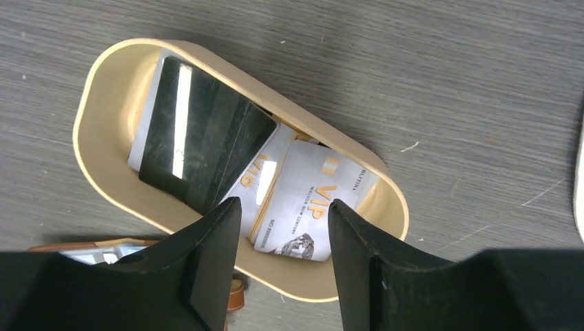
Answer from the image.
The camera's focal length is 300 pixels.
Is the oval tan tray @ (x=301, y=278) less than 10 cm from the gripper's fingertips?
Yes.

